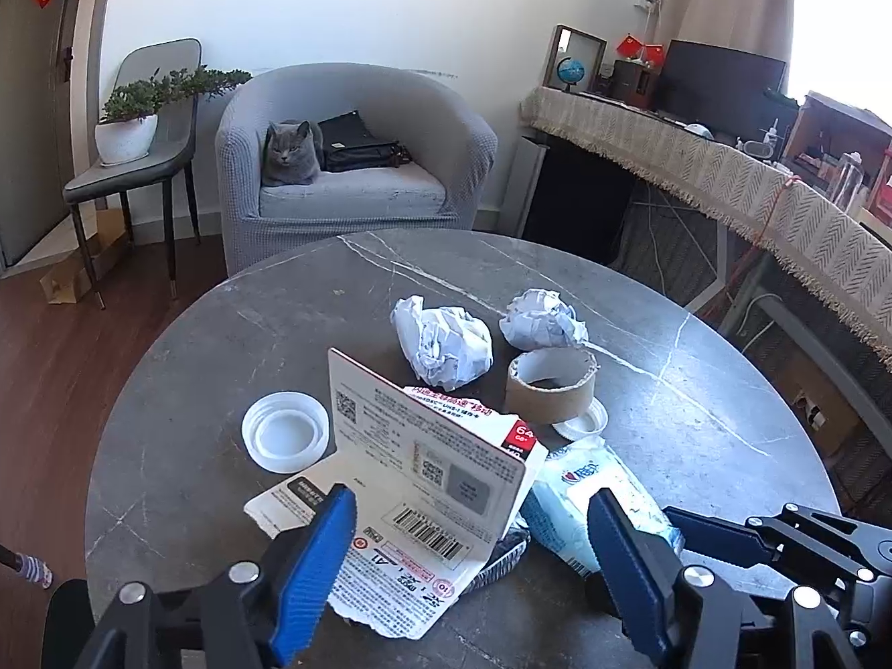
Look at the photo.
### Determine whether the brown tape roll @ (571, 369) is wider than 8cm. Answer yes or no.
No

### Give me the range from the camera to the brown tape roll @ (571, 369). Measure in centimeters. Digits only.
22.6

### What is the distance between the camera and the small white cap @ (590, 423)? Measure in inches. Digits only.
8.6

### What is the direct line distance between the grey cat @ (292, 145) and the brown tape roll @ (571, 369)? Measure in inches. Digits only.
34.3

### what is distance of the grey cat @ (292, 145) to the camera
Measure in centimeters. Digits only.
74.9

